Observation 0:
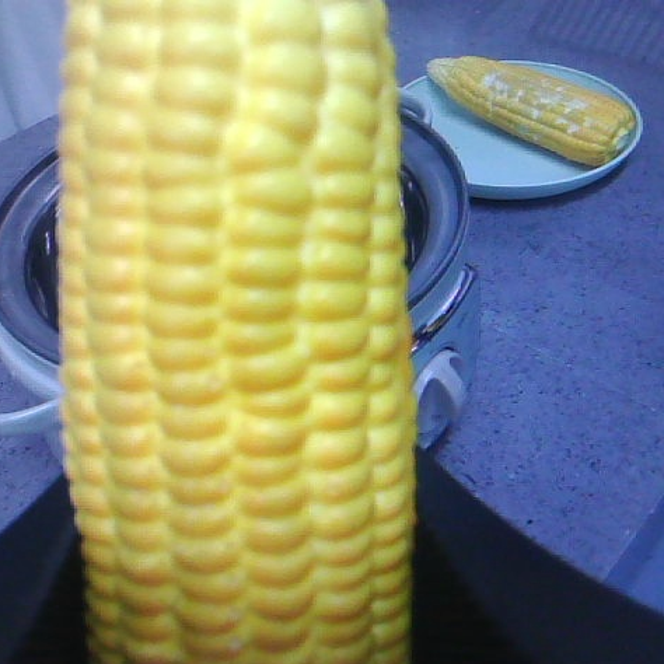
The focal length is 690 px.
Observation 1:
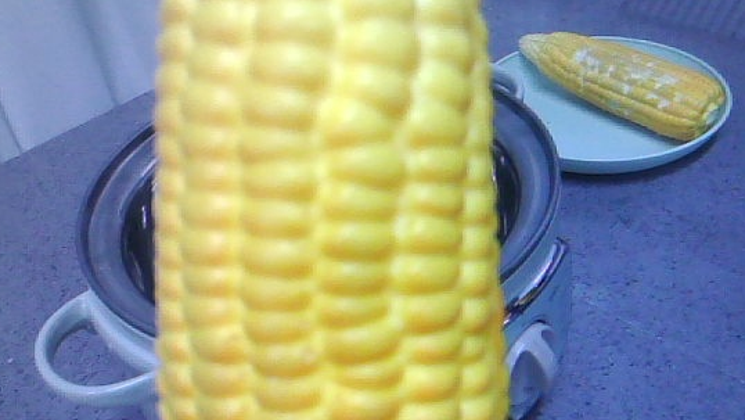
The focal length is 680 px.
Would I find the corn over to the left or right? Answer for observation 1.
right
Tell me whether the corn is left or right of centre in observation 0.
right
